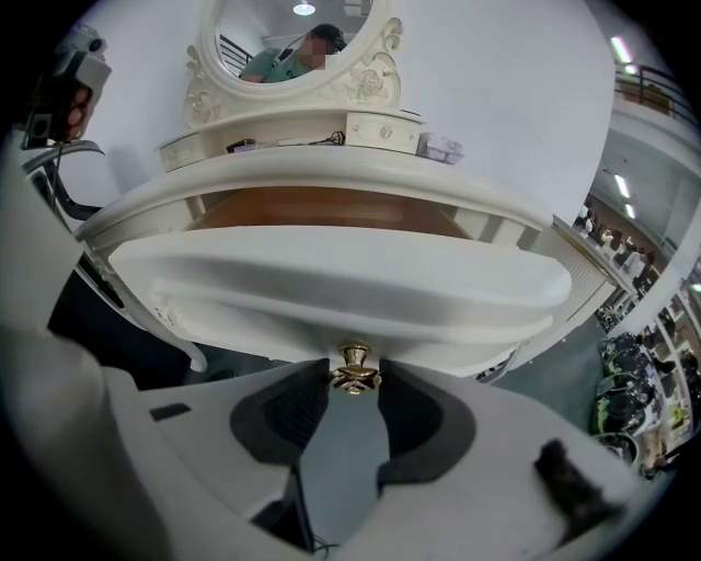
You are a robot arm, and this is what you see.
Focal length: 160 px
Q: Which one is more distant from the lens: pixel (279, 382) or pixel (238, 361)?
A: pixel (238, 361)
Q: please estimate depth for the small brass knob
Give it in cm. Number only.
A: 9.6
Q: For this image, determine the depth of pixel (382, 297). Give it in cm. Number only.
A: 8.3
